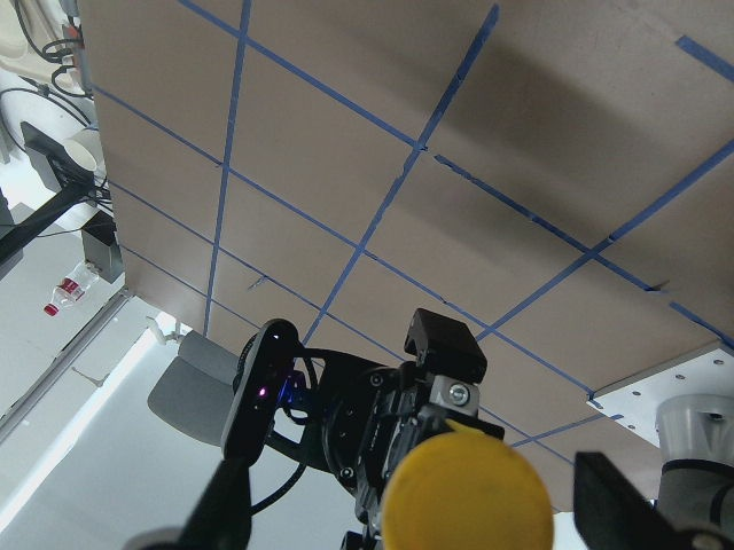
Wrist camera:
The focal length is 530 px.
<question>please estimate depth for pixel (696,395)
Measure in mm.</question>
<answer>roughly 707 mm</answer>
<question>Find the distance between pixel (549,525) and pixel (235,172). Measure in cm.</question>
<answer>roughly 75.8 cm</answer>
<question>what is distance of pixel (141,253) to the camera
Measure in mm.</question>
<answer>roughly 1184 mm</answer>
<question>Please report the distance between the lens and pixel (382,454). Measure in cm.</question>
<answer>roughly 26.1 cm</answer>
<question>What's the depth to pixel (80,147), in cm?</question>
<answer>roughly 95.1 cm</answer>
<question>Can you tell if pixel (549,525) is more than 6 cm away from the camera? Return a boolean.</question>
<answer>true</answer>
